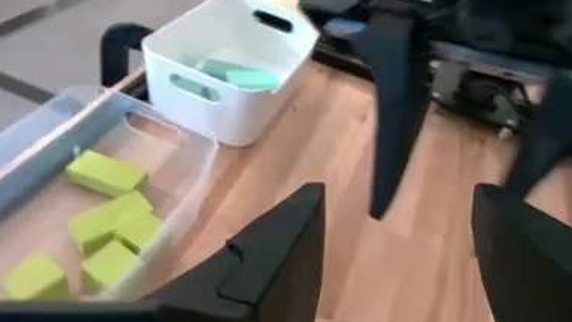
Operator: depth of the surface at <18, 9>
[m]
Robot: 2.241 metres.
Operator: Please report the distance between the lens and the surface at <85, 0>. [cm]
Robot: The surface at <85, 0> sits about 238.8 centimetres away.
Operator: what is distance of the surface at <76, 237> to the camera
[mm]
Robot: Maybe 406 millimetres.
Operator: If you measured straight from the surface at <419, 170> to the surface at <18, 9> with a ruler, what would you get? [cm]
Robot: Straight line: 221.9 centimetres.
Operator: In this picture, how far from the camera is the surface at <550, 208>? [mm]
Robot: Looks like 543 millimetres.
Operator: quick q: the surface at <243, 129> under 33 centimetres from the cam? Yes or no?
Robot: No
